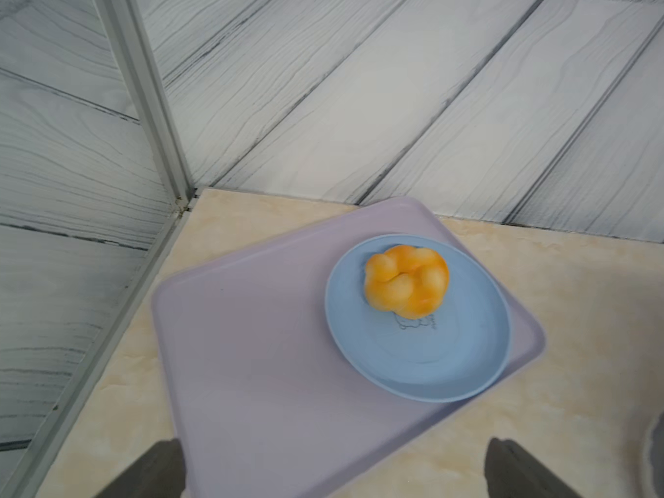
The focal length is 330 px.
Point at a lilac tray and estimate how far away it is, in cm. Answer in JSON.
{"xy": [282, 423], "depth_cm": 29.1}
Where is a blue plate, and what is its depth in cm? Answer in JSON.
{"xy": [436, 358], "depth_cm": 32.9}
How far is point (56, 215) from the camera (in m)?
0.33
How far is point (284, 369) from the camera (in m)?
0.32
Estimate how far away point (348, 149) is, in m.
0.42
